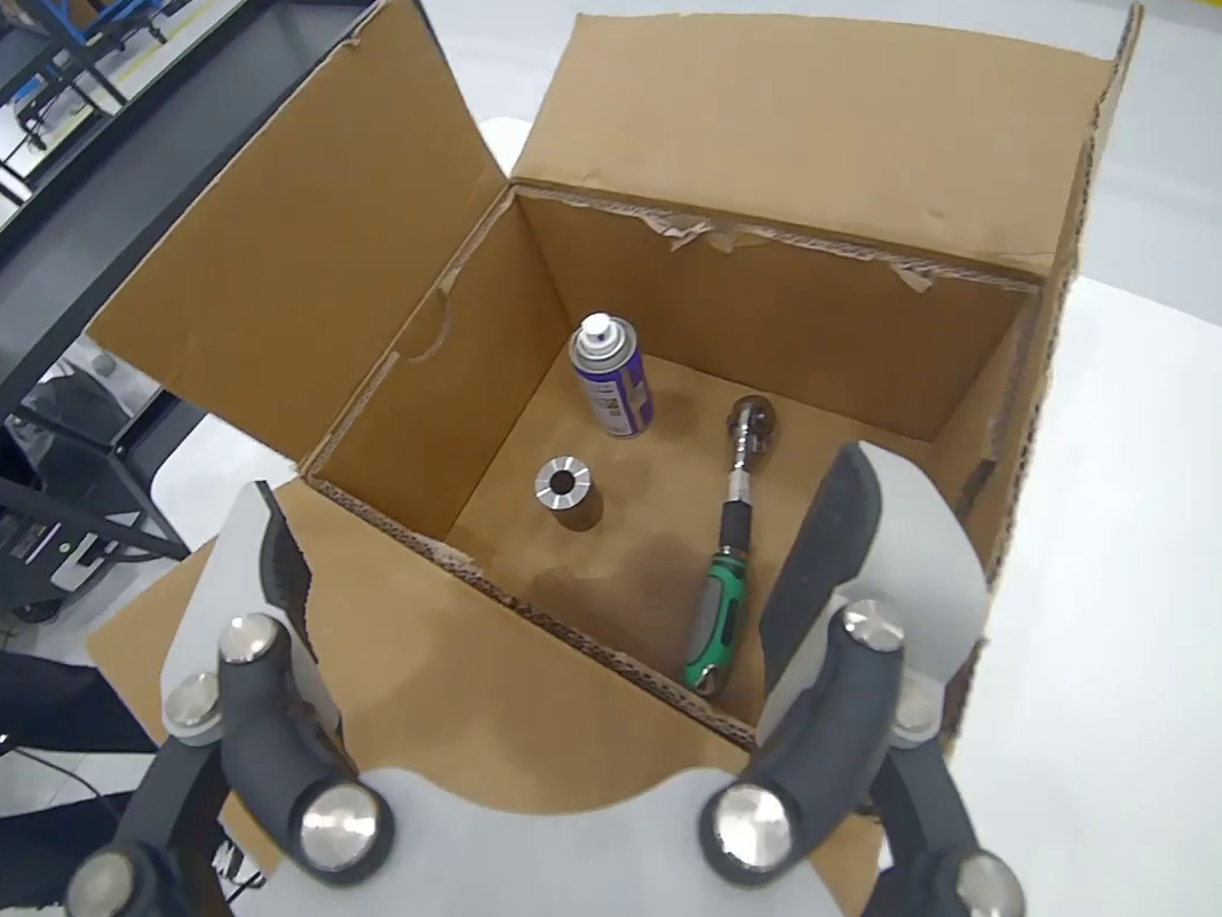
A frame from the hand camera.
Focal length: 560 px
the small metal cylinder @ column 566, row 490 width (real) ... 4 centimetres
dist the small metal cylinder @ column 566, row 490 to the box @ column 835, row 218 ... 23 centimetres
the box @ column 835, row 218 vs the small metal cylinder @ column 566, row 490 nearer camera ... The box
length estimate for the small metal cylinder @ column 566, row 490 ... 6 centimetres
